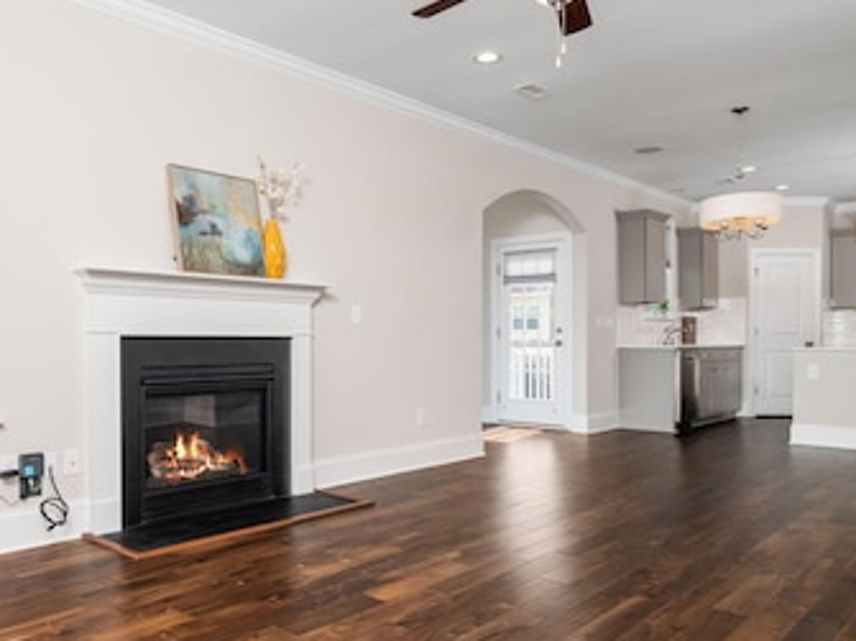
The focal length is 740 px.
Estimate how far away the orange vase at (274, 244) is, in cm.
448.8
